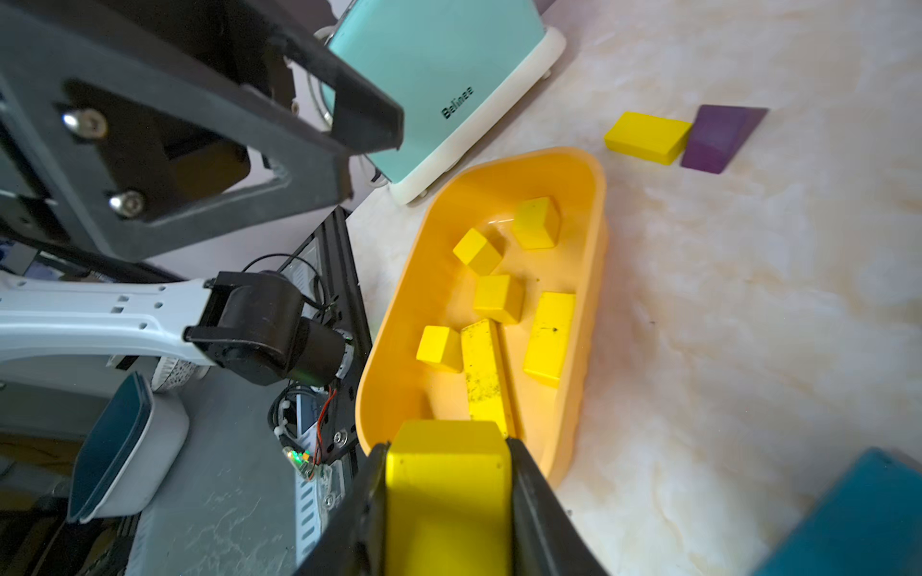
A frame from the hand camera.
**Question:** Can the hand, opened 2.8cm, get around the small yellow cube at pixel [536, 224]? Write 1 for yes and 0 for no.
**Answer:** 0

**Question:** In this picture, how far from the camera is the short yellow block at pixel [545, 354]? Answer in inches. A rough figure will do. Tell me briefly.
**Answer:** The z-distance from the camera to the short yellow block at pixel [545, 354] is 9in.

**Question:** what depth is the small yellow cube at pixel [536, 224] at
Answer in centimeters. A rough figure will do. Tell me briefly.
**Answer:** The camera is separated from the small yellow cube at pixel [536, 224] by 27cm.

